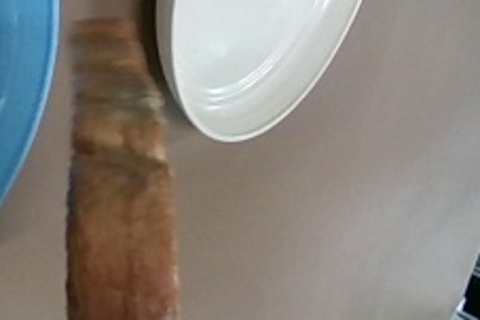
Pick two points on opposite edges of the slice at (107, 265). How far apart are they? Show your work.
Physical size ≈ 1.7 cm
Edges: (66, 265), (176, 265)
Size in pixels = 176 - 66 = 110 px
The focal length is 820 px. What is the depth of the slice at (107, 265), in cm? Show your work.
Depth = focal length × physical size / size in pixels = 820 × 1.7 / 110 = 12.7 cm
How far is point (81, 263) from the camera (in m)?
0.128
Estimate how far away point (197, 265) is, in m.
0.533
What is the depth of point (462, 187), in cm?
109.3
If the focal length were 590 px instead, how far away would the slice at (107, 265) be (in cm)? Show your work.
Depth = focal length × physical size / size in pixels = 590 × 1.7 / 110 = 9.1 cm
